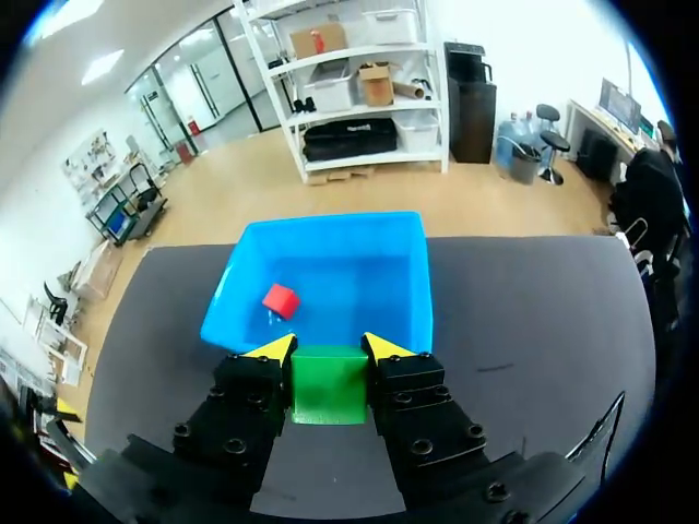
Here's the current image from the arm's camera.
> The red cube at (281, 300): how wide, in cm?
About 3.9 cm
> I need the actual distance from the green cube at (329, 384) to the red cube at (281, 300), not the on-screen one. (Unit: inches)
About 7.3 in
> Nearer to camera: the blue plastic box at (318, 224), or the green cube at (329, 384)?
The green cube
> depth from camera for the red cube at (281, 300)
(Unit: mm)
About 261 mm
